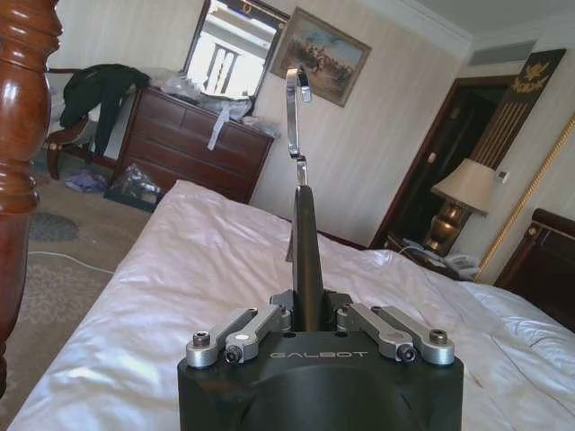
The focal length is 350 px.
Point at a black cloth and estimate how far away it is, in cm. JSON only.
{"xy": [102, 84], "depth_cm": 246.3}
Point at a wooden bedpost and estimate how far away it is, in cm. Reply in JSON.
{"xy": [30, 29], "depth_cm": 45.1}
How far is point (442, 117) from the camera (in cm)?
367.5
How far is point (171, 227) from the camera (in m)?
1.179
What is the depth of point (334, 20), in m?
3.308
